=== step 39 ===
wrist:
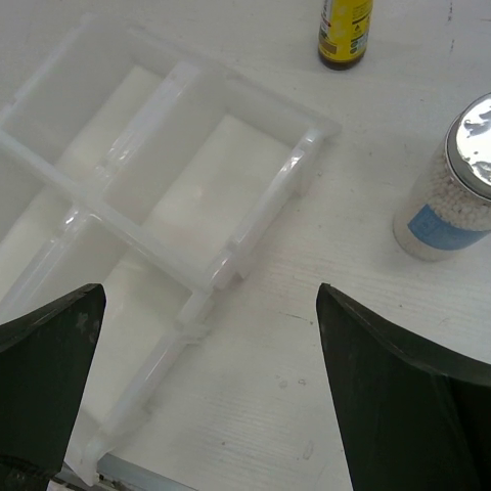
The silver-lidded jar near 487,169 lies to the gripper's right.
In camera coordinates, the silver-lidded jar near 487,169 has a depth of 19.0 cm.
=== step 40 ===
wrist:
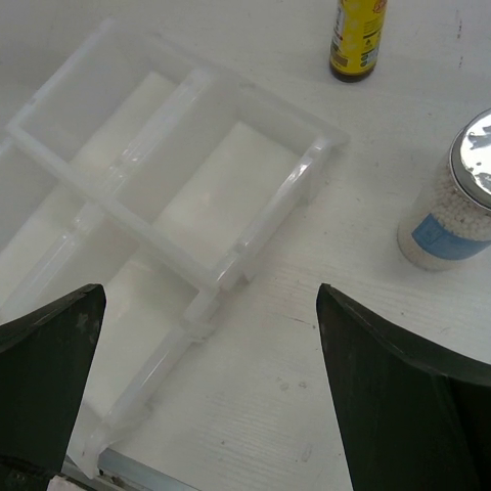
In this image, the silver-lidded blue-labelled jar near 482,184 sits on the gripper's right.
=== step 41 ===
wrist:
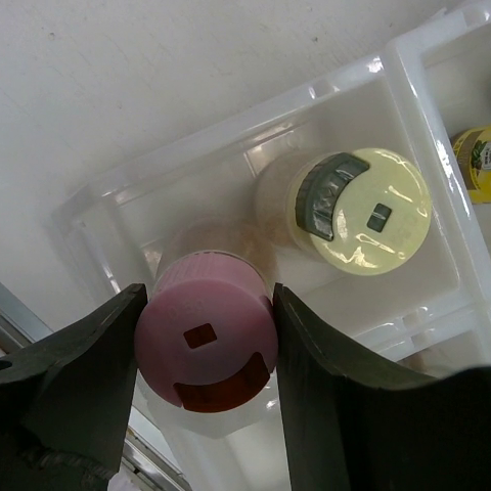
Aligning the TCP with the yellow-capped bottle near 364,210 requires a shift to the right.
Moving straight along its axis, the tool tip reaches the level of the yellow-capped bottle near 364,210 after 2.1 cm.
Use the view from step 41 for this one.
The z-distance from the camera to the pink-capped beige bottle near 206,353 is 12.6 cm.
